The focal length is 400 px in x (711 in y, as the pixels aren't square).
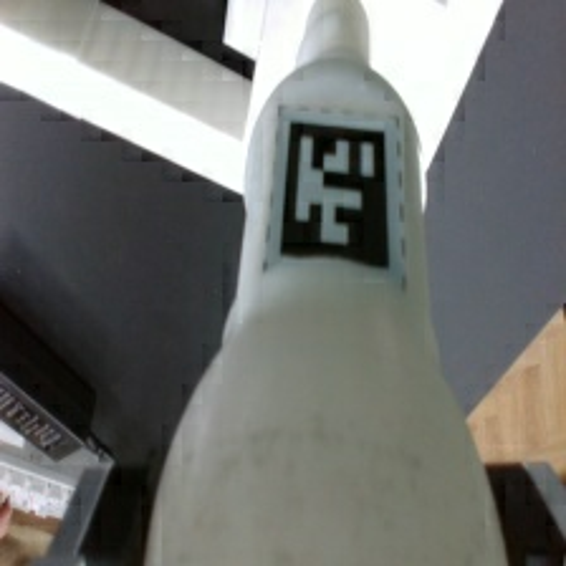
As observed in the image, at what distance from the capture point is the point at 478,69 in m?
0.211

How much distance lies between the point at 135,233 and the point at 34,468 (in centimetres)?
23.1

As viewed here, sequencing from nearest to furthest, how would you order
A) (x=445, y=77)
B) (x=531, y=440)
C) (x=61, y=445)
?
1. (x=445, y=77)
2. (x=61, y=445)
3. (x=531, y=440)

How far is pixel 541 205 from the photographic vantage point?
250 mm

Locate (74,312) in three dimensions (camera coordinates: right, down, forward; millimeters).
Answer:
(-176, 16, 332)

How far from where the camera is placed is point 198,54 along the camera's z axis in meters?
0.217

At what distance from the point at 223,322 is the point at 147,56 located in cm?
15.0

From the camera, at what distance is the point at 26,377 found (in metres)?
0.339

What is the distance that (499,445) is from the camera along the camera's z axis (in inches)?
74.51

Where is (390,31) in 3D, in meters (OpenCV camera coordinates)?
(0.044, -0.059, 0.171)

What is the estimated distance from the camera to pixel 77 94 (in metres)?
0.196

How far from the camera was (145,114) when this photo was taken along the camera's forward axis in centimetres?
19.9

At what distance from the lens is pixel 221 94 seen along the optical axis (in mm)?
211

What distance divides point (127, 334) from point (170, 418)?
0.275 feet

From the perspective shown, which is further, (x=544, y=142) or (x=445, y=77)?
(x=544, y=142)

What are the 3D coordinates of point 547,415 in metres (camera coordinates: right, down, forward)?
(1.155, 0.343, 1.778)

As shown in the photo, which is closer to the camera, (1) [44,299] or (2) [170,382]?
(1) [44,299]

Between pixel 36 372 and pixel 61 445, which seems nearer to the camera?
pixel 36 372

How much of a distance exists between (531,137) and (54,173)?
294 millimetres

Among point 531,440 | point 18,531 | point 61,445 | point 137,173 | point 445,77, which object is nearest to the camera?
point 445,77

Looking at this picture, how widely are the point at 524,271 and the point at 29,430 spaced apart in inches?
16.29

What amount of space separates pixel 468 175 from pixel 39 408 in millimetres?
353

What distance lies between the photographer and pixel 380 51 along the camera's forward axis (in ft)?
0.575
